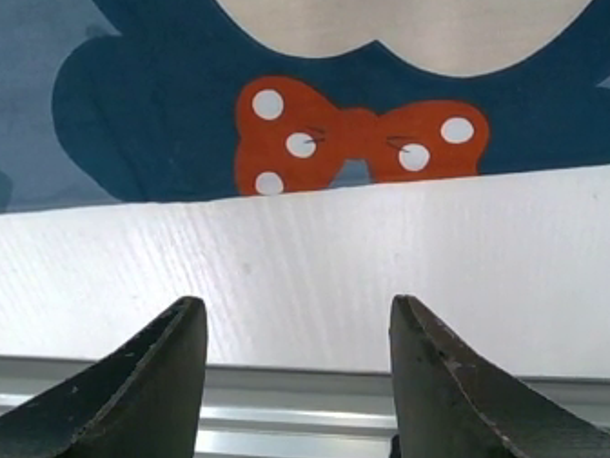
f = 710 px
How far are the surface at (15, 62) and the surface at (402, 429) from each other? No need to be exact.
16 cm

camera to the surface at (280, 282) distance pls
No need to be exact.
27 cm

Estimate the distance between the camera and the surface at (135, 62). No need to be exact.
21 cm

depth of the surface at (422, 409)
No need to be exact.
11 cm

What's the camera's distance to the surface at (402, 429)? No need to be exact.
13 cm

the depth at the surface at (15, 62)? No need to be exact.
22 cm

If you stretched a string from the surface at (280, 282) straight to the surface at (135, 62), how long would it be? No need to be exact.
10 cm

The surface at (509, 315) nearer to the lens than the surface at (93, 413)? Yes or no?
No

